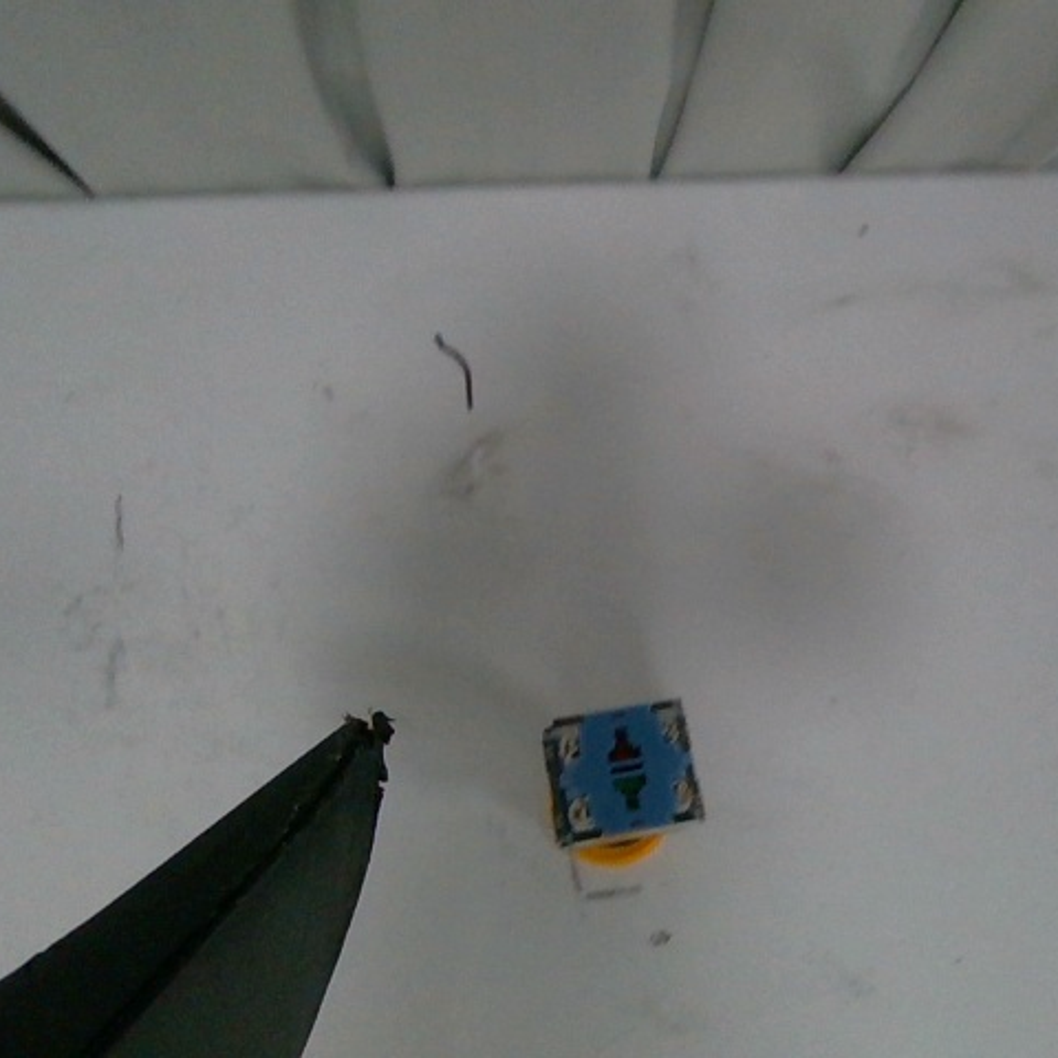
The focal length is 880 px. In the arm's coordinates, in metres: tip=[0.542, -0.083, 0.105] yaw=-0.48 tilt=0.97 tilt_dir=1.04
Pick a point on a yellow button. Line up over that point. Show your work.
Yellow button: pixel (627, 783)
Spot straight below the gripper: (643, 847)
Gap right in the image ≈ -0.005 m
Gap up in the image ≈ 0.013 m
Image right, in the arm's axes = (cos(yaw), sin(yaw)) = (cos(-0.48), sin(-0.48)) = (0.887, -0.462)
Image up, in the arm's axes = (-sin(yaw), cos(yaw)) = (0.462, 0.887)
Move = gap right × image right + gap up × image up = -0.005 × (0.887, -0.462) + 0.013 × (0.462, 0.887) = (0.002, 0.014) m
New position = tip + move = (0.542, -0.083) + (0.002, 0.014) = (0.544, -0.069) m
Length of the move = √(0.002² + 0.014²) = 0.014 m
Lined up before moving (within 0.02 m)? 0.014 < 0.02, so yes
